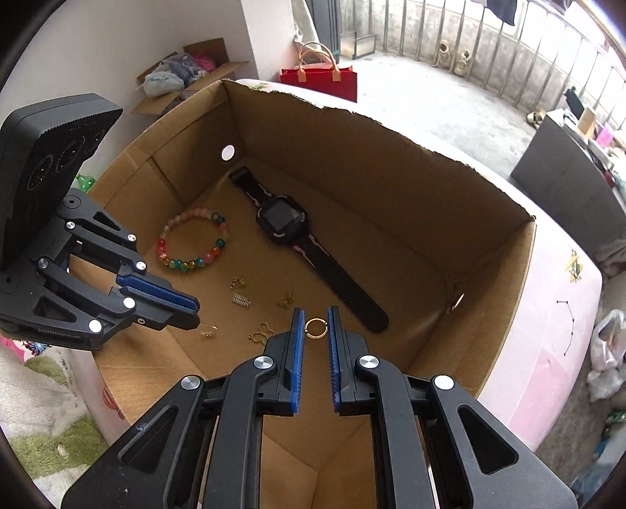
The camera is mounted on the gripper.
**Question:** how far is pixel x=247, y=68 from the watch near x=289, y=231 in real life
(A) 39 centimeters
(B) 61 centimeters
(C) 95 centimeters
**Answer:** C

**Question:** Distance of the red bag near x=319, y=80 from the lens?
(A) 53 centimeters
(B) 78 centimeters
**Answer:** B

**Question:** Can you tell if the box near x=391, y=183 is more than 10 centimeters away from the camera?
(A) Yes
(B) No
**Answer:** A

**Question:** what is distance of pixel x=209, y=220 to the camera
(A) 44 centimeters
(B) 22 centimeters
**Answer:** B

